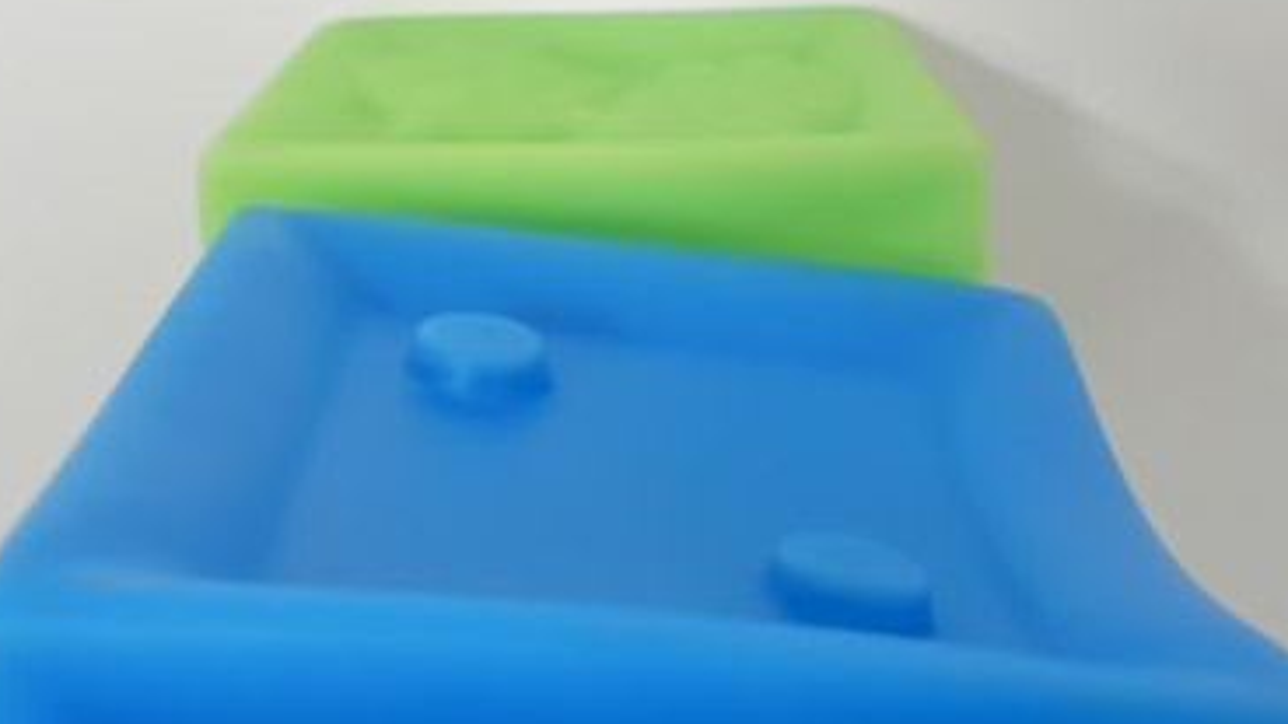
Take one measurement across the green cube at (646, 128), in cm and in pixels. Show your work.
True size ≈ 5.4 cm
Opposite edges: (246, 106), (980, 147)
Size in pixels = √((980 − 246)² + (147 − 106)²) = 735 px
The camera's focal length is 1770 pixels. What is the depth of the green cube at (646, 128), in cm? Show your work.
Depth = focal length × true size ÷ size in pixels = 1770 × 5.4 ÷ 735 = 13.0 cm
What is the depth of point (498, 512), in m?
0.081
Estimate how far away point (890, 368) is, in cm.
10.3
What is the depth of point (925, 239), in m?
0.120
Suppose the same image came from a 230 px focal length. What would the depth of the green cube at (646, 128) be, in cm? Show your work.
Depth = focal length × true size ÷ size in pixels = 230 × 5.4 ÷ 735 = 1.7 cm
